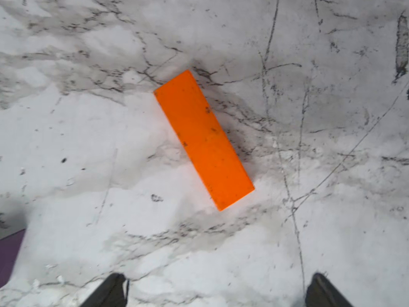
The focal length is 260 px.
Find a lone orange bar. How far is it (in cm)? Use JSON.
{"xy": [204, 139], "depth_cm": 17.6}
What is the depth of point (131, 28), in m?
0.190
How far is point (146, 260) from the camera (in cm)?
18.9
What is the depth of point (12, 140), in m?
0.190
